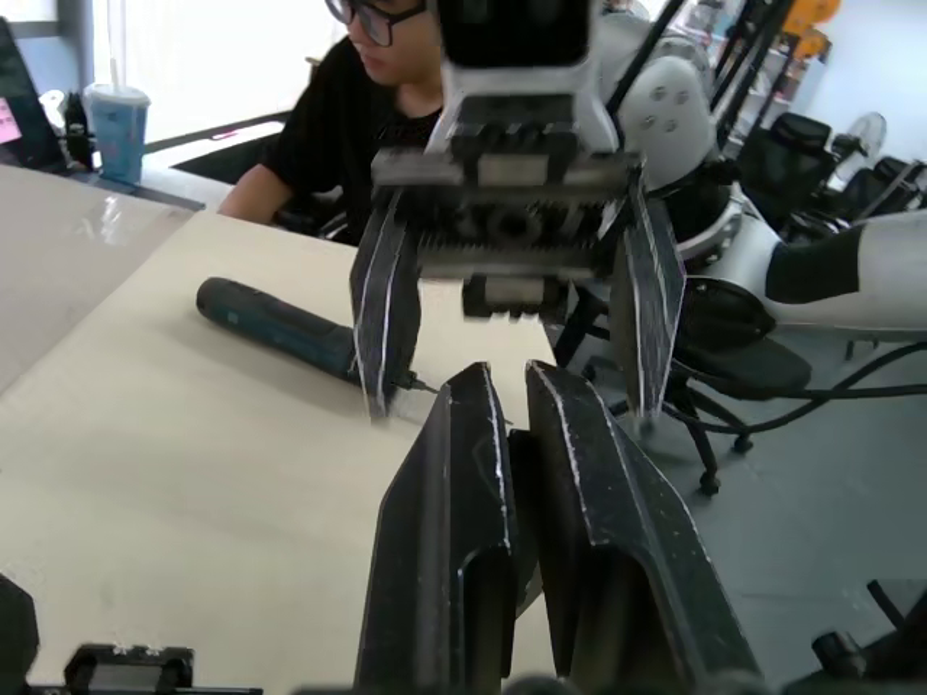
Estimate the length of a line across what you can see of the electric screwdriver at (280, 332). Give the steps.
Real size ~ 3.4 cm
Edges: (274, 347), (292, 306)
Size in pixels = sqrt((292 - 274)**2 + (347 - 306)**2) = 45 px
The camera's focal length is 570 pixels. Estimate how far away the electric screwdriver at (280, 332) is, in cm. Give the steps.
Depth = focal length * real size / size in pixels = 570 * 3.4 / 45 = 43.1 cm
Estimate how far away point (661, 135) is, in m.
0.247
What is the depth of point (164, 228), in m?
0.580
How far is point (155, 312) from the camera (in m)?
0.450
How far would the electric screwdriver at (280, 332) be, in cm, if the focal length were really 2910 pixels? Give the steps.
Depth = focal length * real size / size in pixels = 2910 * 3.4 / 45 = 219.9 cm
